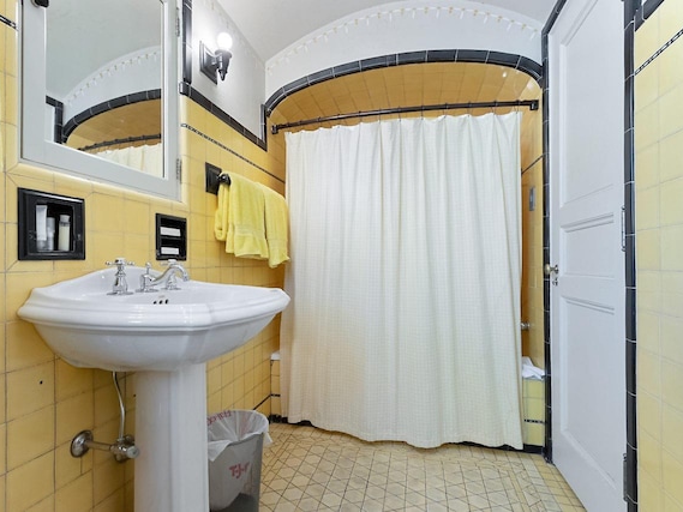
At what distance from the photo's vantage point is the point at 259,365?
71.9 inches

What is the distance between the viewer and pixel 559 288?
1.50 m

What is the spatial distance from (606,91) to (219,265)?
1.57 m

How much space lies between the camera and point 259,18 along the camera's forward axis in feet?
5.68

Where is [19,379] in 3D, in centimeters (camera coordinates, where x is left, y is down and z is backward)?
(74, 28, -76)

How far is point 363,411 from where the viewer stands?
1738 millimetres

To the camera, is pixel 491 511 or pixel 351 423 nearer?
pixel 491 511

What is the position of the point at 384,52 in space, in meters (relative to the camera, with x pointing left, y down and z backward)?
(-0.23, -1.10, -1.85)

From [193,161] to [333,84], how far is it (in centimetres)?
109

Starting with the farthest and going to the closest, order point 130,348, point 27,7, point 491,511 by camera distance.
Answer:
point 491,511 > point 27,7 > point 130,348

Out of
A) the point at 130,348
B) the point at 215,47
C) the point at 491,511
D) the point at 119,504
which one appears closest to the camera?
the point at 130,348

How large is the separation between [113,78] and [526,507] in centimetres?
212

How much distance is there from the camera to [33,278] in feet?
2.58

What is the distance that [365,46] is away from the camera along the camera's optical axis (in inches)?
73.7

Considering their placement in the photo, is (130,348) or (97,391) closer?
(130,348)

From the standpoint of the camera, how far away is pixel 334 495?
1.34m

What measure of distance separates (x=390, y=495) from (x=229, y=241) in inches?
47.5

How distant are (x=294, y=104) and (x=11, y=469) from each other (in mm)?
2054

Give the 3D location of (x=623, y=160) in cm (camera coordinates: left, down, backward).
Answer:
(-85, -29, -106)

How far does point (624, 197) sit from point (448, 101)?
1496 mm

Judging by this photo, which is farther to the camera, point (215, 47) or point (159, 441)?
point (215, 47)

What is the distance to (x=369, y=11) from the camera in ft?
6.05

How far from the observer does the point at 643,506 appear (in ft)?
3.23
